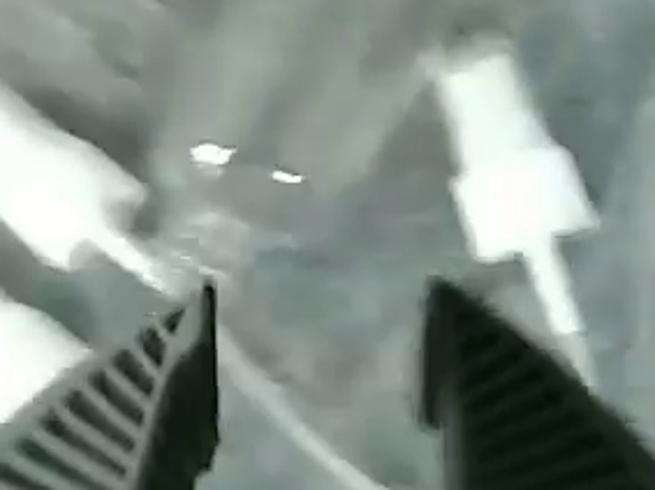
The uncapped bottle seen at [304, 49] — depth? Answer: It's 204 millimeters away.
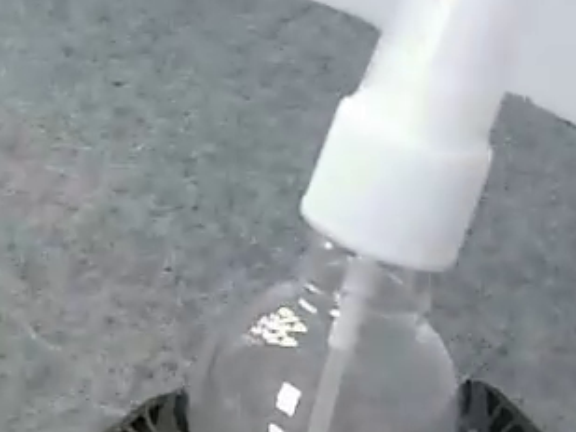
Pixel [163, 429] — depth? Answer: It's 117 millimeters away.
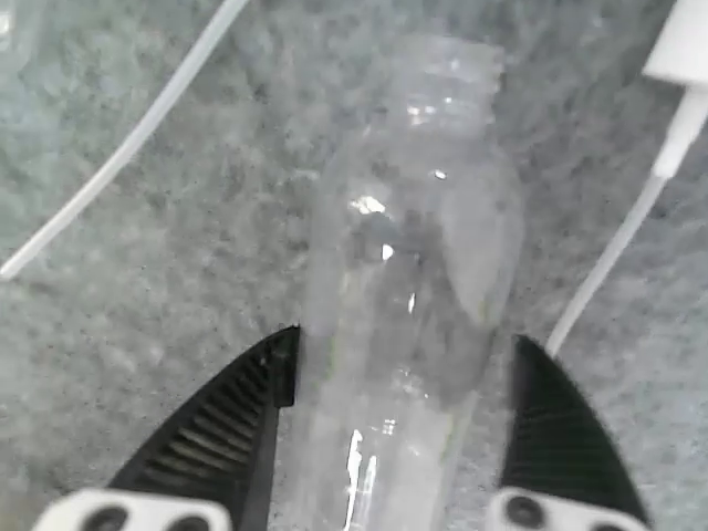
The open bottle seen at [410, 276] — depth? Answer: It's 118 millimeters away.
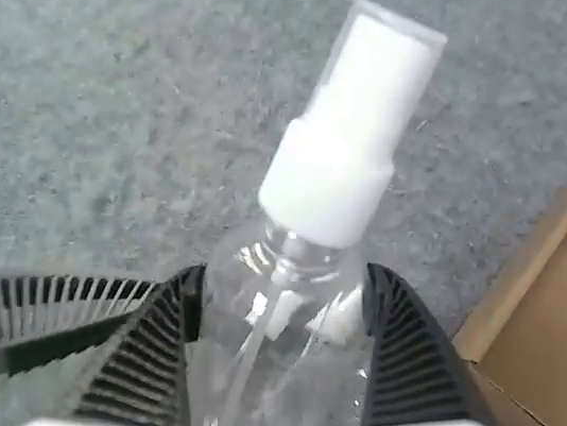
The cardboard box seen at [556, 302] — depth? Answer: It's 321 millimeters away.
